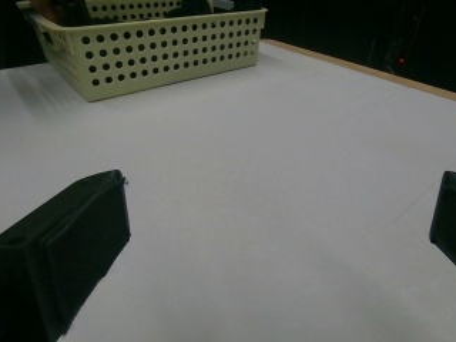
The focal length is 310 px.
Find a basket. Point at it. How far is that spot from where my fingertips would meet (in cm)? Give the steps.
Where the fingertips would meet: pixel (277, 189), depth ≈ 11.2 cm
Basket: pixel (166, 49), depth ≈ 38.8 cm
Forward = object depth - fingertip depth = 38.8 - 11.2 = 27.6 cm
Right of the fingertips ≈ -11.8 cm
Down from the fingertips ≈ -15.9 cm
Distance = sqrt(forward^2 + right^2 + down^2) = sqrt(27.6^2 + (-11.8)^2 + (-15.9)^2) = 34.0 cm
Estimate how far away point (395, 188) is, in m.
0.25
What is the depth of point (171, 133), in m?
0.31
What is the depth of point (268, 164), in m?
0.27
